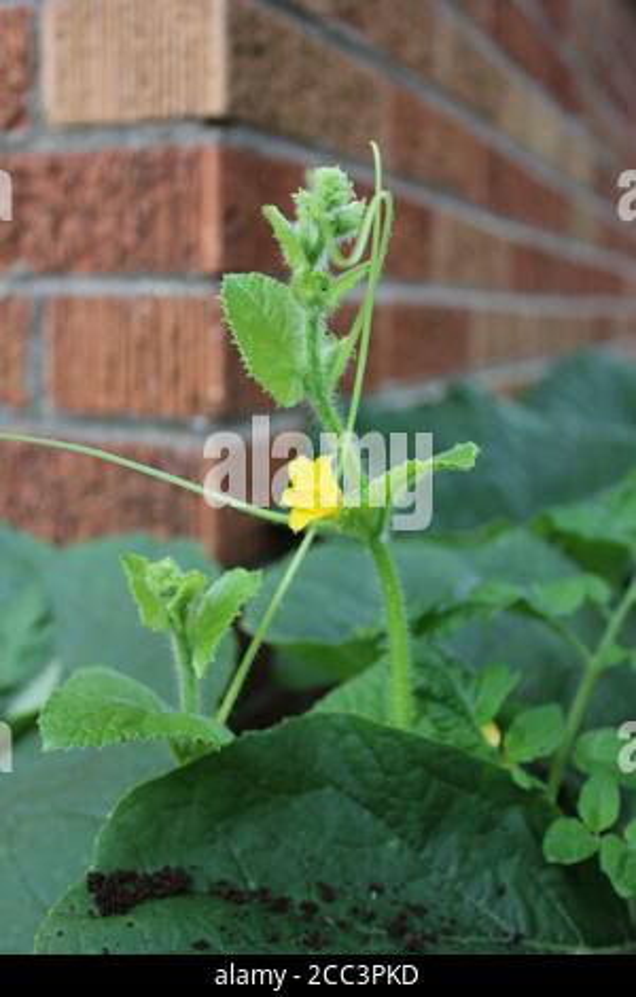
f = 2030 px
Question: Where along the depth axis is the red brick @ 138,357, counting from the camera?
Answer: Roughly 1071mm.

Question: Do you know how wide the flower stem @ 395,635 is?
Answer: Roughly 7mm.

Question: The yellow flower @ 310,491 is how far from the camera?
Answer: Roughly 669mm.

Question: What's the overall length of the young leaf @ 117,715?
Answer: Roughly 62mm.

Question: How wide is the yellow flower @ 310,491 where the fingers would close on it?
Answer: Roughly 24mm.

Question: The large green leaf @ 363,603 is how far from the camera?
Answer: Roughly 926mm.

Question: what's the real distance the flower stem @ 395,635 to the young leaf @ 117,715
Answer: Roughly 105mm.

